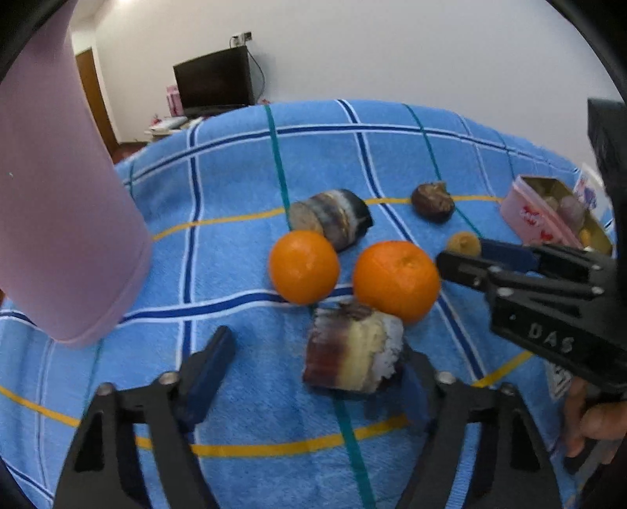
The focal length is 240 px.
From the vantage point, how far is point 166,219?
0.611 feet

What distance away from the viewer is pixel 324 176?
0.638 feet

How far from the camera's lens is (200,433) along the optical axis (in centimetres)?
8.7

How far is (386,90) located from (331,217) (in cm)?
129.3

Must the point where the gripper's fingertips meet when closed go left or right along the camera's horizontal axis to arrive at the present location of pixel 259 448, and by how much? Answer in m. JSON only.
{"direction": "left", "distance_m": 0.021}

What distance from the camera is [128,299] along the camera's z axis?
132 millimetres

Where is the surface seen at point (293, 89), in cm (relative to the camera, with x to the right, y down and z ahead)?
(-8.5, -111.0, 118.9)

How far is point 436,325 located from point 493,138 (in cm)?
29.4

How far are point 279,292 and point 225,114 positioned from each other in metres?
0.20

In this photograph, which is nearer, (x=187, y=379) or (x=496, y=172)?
(x=187, y=379)

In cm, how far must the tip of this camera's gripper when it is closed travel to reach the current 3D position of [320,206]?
7.1

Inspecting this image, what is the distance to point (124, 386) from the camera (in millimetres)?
97

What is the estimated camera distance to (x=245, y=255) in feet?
0.50

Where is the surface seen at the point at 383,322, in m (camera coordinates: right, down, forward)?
(0.030, 0.021, 0.090)

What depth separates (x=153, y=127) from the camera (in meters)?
1.50

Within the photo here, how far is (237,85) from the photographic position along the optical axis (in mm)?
1178

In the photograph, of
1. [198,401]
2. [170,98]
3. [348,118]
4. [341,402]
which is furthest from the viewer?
[170,98]

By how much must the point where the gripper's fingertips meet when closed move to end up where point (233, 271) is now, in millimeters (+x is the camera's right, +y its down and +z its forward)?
(-46, -33, 15)

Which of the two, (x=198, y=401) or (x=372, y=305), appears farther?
(x=372, y=305)

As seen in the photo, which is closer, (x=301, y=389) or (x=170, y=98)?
(x=301, y=389)

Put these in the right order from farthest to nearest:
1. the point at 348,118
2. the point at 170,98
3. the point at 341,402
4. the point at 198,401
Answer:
1. the point at 170,98
2. the point at 348,118
3. the point at 341,402
4. the point at 198,401

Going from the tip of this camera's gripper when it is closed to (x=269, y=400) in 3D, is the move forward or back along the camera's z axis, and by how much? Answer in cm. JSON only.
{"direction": "back", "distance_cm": 3.1}

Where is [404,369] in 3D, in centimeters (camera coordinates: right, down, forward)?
(3.9, 4.1, 8.5)

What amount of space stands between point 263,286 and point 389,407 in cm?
9.5

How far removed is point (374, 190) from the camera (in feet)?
0.65

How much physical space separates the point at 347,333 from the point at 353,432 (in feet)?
0.17

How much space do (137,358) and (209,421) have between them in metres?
0.06
